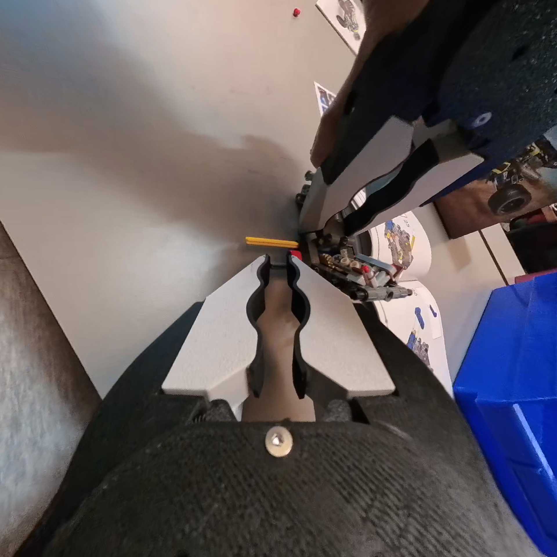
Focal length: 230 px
(1) Depth reading at the spot at (198, 323)? I need it in centimetres. No need to be exact.
Solution: Approx. 8 centimetres.
(2) Estimate the camera's range to the blue bin @ (512, 376). I need it in centimetres. No need to be exact.
Solution: Approx. 21 centimetres.
(3) How far back from the lens is the thin dark pin @ (278, 265)? I need it in centimetres. No need to be exact.
Solution: Approx. 16 centimetres.
(4) How far does the spot at (505, 461) lie from the point of view of this shot? I need it in centimetres. No need to be exact.
Solution: Approx. 21 centimetres.
(5) how far the spot at (233, 374) from the blue bin @ (512, 376)
I need it in centimetres. No need to be exact.
Solution: Approx. 28 centimetres.
(6) Tell me if the spot at (203, 68) is nearer to the camera than 40 centimetres.
Solution: Yes.
(7) From the camera, how far is the spot at (233, 374)? I need it in centimetres. No need to be exact.
Solution: Approx. 7 centimetres.
